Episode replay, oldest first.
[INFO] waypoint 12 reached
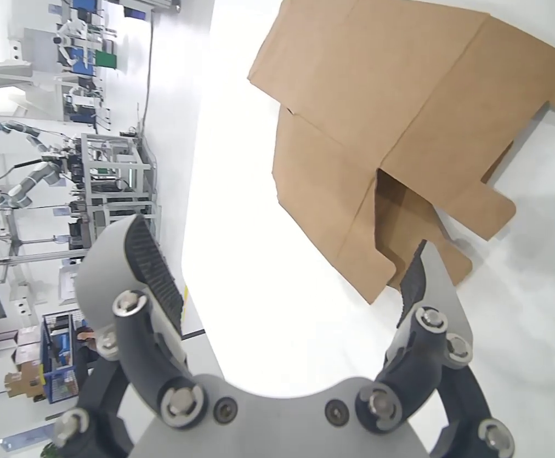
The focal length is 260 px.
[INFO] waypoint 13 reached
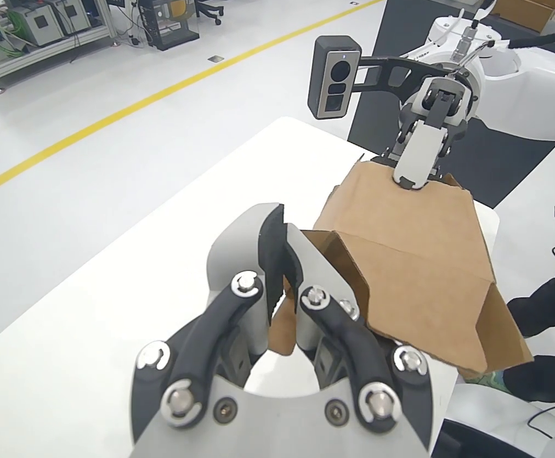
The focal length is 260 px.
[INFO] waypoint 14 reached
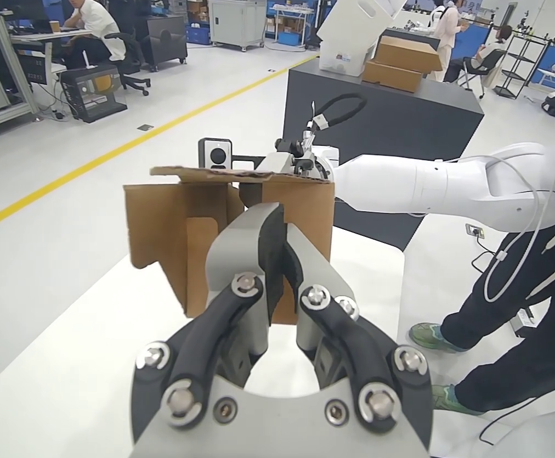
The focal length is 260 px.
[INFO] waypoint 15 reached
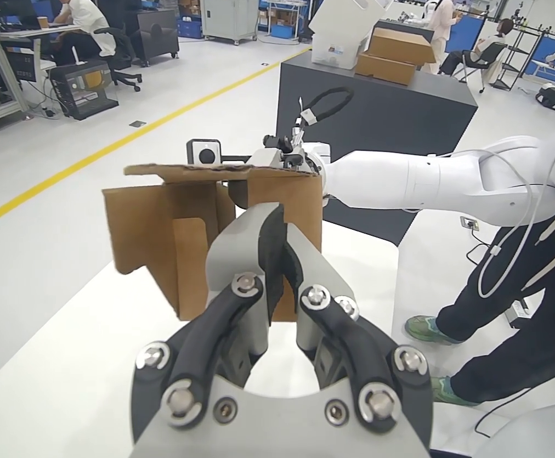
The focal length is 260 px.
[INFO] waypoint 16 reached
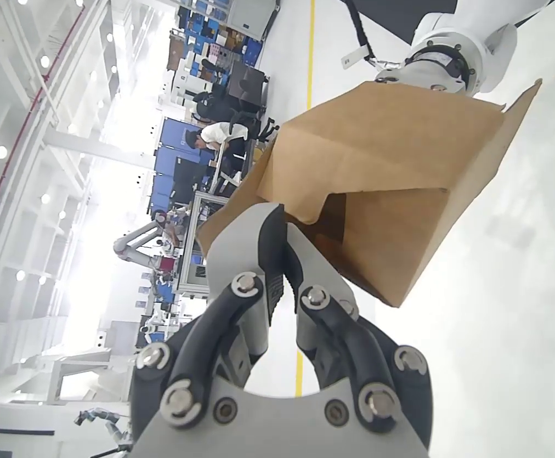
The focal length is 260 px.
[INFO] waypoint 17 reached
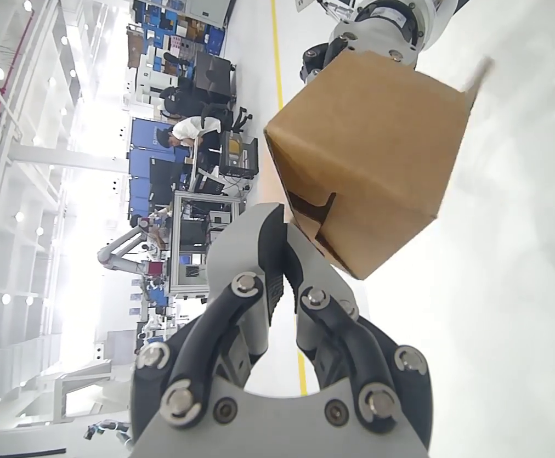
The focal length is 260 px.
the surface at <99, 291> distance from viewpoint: 7.245 meters
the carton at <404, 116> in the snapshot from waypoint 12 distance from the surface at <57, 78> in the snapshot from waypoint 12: 9.090 meters
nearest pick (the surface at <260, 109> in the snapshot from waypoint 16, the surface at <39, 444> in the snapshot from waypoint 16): the surface at <260, 109> in the snapshot from waypoint 16
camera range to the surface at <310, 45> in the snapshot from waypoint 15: 5.836 meters
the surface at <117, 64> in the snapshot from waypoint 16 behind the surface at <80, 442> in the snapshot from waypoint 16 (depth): 1.754 meters
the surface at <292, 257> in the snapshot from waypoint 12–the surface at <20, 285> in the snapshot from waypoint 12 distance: 7.023 meters
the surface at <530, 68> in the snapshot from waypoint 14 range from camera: 4.788 meters
